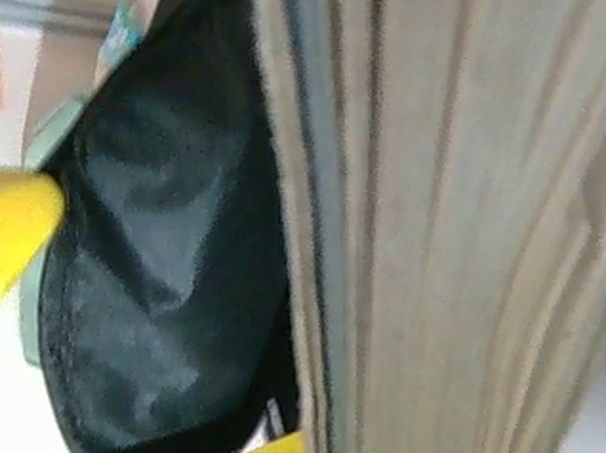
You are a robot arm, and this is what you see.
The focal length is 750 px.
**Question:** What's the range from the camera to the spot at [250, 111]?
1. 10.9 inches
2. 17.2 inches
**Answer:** 1. 10.9 inches

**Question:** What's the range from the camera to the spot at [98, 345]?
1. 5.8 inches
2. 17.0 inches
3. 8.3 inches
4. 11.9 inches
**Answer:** 4. 11.9 inches

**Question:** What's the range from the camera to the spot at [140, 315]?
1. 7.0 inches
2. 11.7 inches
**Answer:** 2. 11.7 inches

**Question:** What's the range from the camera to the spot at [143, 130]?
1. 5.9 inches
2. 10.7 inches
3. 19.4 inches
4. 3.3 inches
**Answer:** 2. 10.7 inches

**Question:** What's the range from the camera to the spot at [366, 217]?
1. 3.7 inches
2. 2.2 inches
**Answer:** 2. 2.2 inches

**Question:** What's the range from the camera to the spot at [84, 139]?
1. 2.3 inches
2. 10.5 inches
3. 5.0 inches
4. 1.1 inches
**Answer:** 2. 10.5 inches

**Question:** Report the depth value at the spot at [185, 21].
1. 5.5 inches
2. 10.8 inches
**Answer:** 2. 10.8 inches

